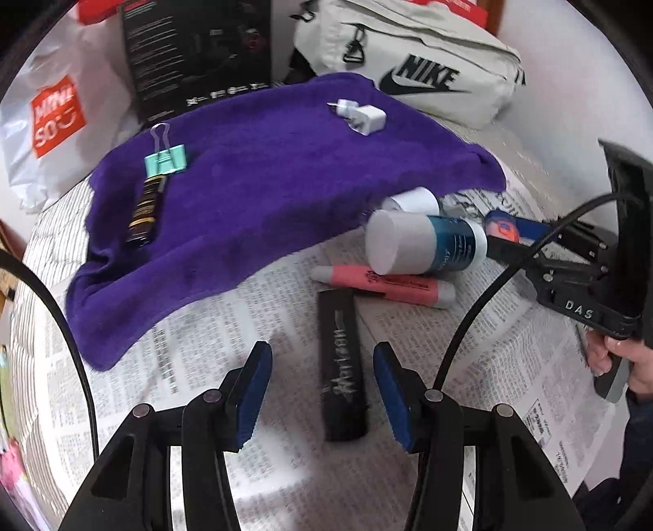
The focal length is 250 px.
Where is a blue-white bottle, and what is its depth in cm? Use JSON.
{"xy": [425, 244], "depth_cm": 11.8}
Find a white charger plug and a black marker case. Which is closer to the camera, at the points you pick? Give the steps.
White charger plug: at (365, 117), depth: about 21.3 cm
Black marker case: at (341, 367), depth: about 11.4 cm
Depths: 11.4 < 21.3
Closer: black marker case
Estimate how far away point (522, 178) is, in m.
0.247
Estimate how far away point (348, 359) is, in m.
0.116
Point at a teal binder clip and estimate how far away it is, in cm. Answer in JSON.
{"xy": [166, 161], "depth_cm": 18.1}
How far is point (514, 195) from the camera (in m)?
0.212
